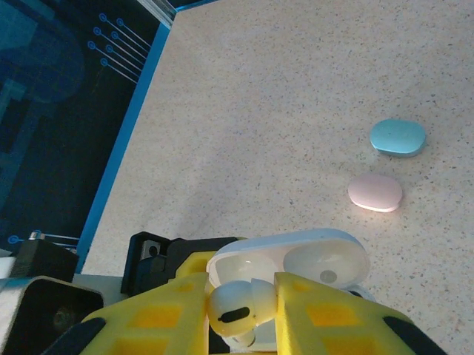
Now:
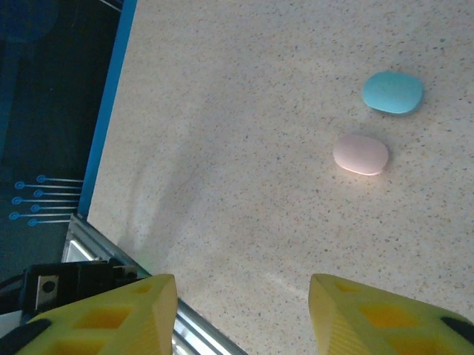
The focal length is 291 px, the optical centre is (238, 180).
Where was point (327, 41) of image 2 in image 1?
[331, 99]
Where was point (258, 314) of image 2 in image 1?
out of view
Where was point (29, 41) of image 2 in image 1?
[52, 102]
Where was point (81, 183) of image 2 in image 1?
[76, 241]
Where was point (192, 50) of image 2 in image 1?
[204, 111]
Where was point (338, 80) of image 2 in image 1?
[344, 130]
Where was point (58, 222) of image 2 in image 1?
hidden
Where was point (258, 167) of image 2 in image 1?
[271, 212]
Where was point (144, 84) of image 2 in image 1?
[154, 142]
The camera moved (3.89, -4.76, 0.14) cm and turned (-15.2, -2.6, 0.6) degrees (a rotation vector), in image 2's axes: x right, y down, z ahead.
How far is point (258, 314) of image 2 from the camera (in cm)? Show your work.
Match in image 1: out of view, so can't triangulate
Depth by eye ≈ 40.6 cm
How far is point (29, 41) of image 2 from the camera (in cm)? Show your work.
Match in image 1: (52, 102)
Lens distortion: small
With the camera's turn undone = (52, 102) rotated by (15.2, 2.6, -0.6) degrees = (49, 17)
Shift in y = 17 − 41 = -24 px
Pixels from centre = 17 − 180 = -163 px
Depth = (focal length × move down − pixels from centre × move ahead) / shift = (291 × (-4.76) − (-163) × 0.14) / (-24) = (-1385.16 − (-22.82)) / (-24) = -1362.34 / (-24) = 56.8 cm
